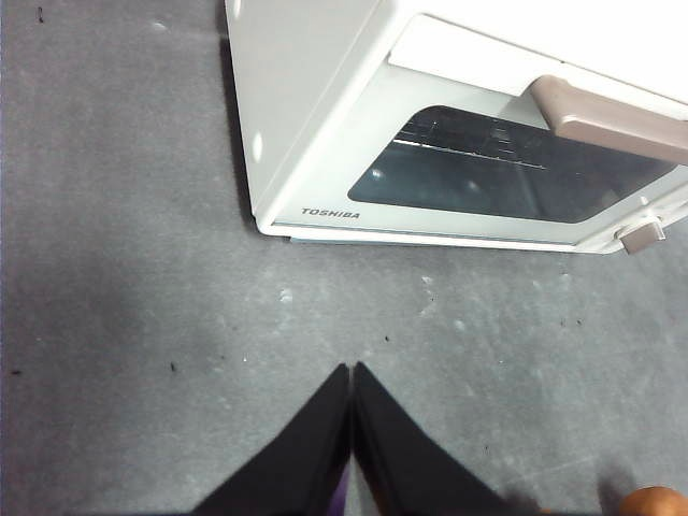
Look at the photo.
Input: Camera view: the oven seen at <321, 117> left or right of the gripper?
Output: left
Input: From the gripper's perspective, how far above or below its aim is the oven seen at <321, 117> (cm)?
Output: up by 5.2 centimetres
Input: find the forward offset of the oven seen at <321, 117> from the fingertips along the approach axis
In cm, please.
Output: about 13.7 centimetres
